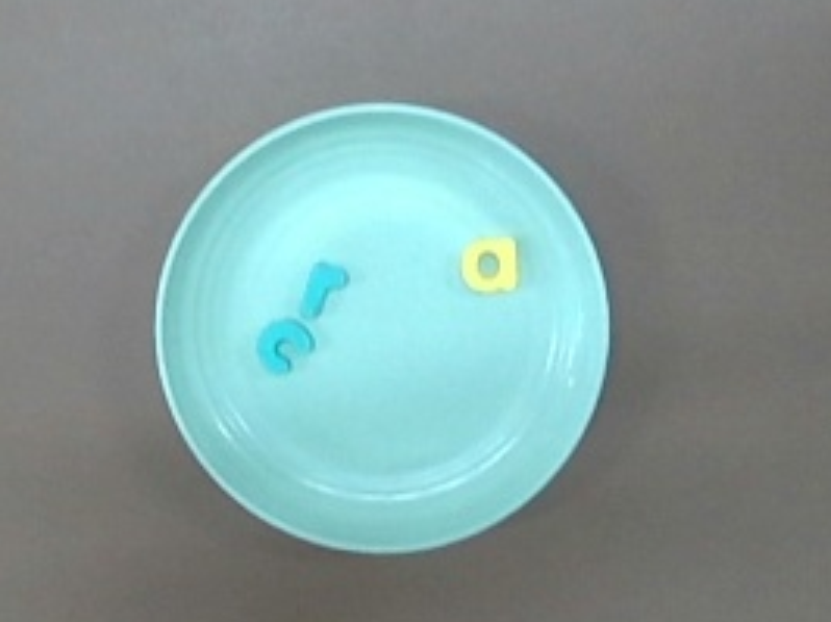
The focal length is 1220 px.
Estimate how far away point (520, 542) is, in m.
0.558
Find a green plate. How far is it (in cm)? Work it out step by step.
Pixel: (382, 376)
Edge pixels: (157, 328), (607, 328)
Span in the image = 607 - 157 = 450 px
Actual span ≈ 19.5 cm
Distance = focal length * actual span / span in the image = 1220 * 19.5 / 450 = 52.9 cm
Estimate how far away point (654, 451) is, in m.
0.553
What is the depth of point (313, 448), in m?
0.550
